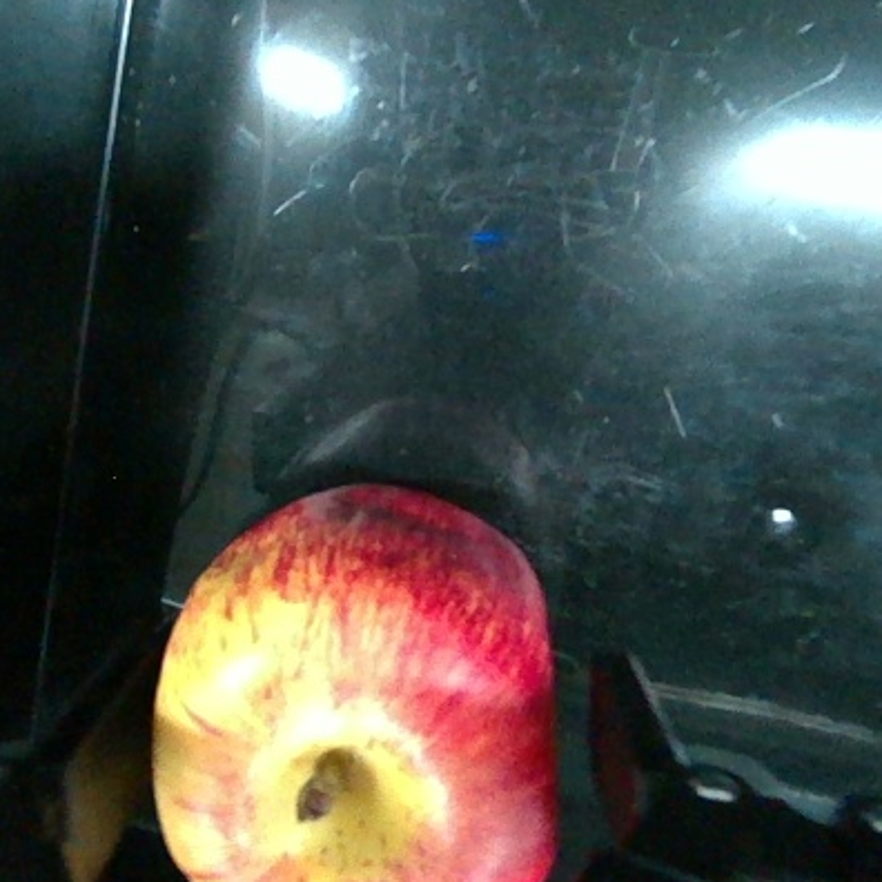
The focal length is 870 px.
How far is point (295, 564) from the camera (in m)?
0.131
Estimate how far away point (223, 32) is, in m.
0.167
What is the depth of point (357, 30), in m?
0.164
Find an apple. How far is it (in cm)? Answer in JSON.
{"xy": [355, 700], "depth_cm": 11.8}
